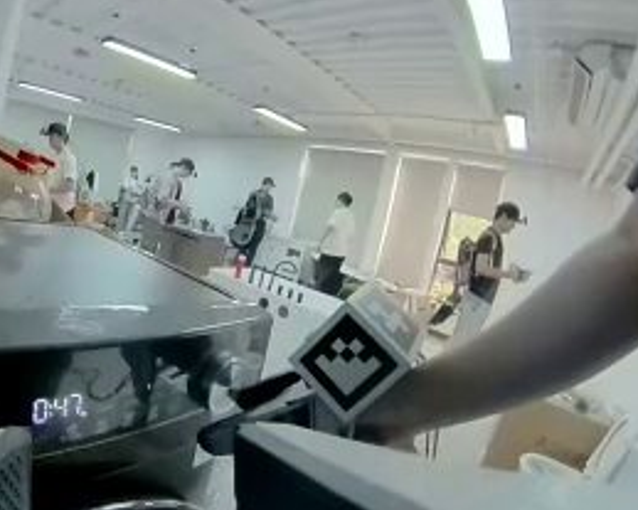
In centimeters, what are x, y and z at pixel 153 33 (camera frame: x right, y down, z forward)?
(-152.3, -237.9, 331.9)

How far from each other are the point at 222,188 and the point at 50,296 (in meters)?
5.158

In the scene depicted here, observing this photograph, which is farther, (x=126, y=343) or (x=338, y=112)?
(x=338, y=112)

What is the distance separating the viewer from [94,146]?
430.4cm

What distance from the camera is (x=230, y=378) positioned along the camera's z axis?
0.377 metres

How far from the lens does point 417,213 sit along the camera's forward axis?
5.422 m

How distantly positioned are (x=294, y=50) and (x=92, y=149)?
9.600 ft

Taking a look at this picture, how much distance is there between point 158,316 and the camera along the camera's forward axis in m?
0.334

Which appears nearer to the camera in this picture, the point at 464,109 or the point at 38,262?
the point at 38,262

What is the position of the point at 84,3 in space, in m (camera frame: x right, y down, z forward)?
(-1.935, -2.446, 2.614)

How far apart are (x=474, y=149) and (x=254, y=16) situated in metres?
3.638

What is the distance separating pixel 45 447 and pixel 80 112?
5391 millimetres

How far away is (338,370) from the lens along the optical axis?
0.283 meters

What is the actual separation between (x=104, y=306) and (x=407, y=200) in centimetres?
536.3

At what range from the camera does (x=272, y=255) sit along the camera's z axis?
5.080 metres

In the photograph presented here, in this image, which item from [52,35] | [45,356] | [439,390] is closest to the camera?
[45,356]

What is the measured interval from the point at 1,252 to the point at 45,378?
0.276m

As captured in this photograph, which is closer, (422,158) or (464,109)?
(464,109)

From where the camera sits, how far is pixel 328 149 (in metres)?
5.438

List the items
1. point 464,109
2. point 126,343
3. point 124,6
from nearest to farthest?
point 126,343
point 124,6
point 464,109

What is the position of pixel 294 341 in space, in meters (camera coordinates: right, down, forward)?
(-0.169, 0.666, 2.963)

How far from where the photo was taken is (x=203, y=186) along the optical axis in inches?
205.10

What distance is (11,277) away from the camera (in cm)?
29.2
